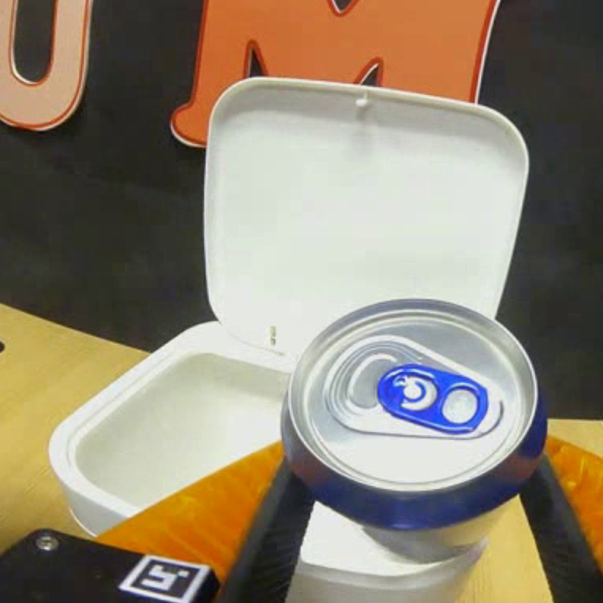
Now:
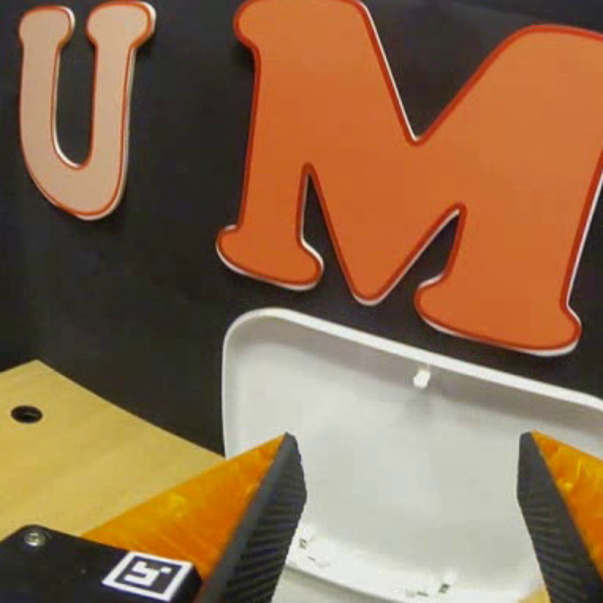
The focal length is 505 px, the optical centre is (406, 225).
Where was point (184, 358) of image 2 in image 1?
[139, 243]
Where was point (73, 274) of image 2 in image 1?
[26, 189]
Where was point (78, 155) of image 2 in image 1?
[36, 73]
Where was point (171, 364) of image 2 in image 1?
[126, 253]
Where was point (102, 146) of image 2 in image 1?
[62, 59]
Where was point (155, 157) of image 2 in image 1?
[113, 59]
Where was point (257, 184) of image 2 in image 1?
[207, 63]
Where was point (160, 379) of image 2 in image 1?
[115, 273]
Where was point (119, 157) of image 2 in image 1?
[79, 65]
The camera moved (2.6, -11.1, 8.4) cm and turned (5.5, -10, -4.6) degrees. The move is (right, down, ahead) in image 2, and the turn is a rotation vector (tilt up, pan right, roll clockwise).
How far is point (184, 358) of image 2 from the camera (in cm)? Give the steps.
Match in image 1: (139, 243)
Lens distortion: too large to triangulate
Depth by eye ~ 53.9 cm
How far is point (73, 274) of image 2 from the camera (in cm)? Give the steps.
Match in image 1: (26, 189)
Lens distortion: too large to triangulate
Depth by eye ~ 56.4 cm
